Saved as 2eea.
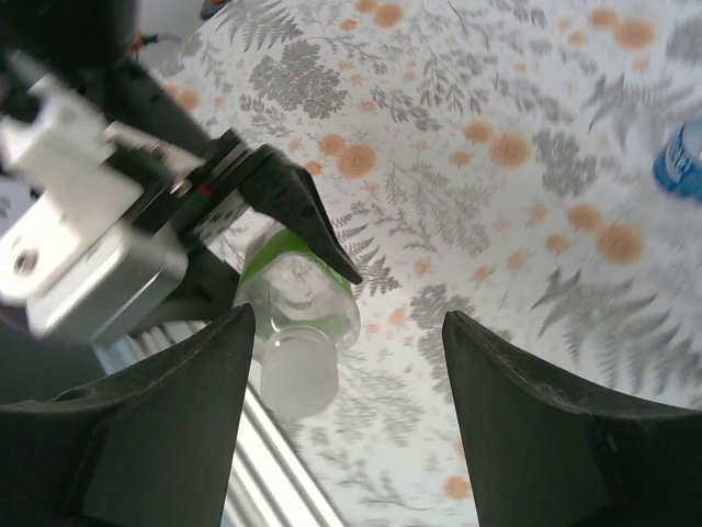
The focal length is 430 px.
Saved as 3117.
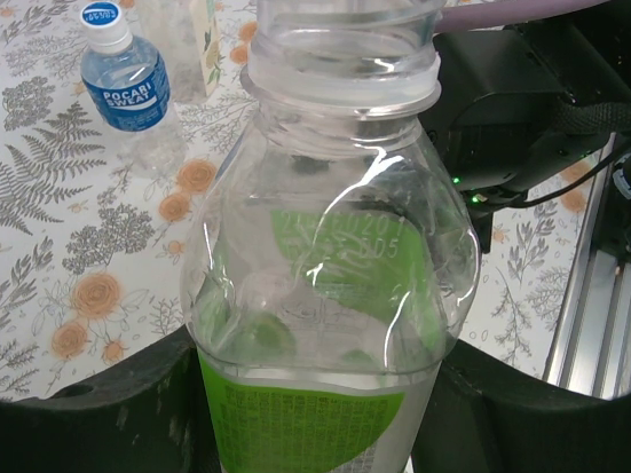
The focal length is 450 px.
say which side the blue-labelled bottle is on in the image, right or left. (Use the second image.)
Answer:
Left.
